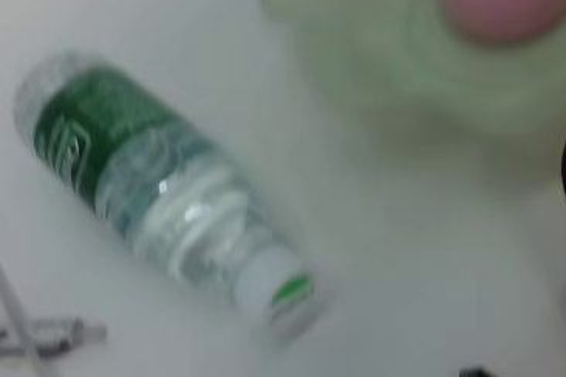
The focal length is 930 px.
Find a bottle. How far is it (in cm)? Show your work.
Location: (178, 201)
Edges: (120, 236), (213, 143)
Span in pixels = √((213 - 120)² + (236 - 143)²) = 132 px
Real span ≈ 5.6 cm
Distance from the camera = focal length · real span / span in pixels = 930 · 5.6 / 132 = 39.5 cm
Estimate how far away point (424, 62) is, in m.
0.46
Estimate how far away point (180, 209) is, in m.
0.38
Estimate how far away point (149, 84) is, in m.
0.51
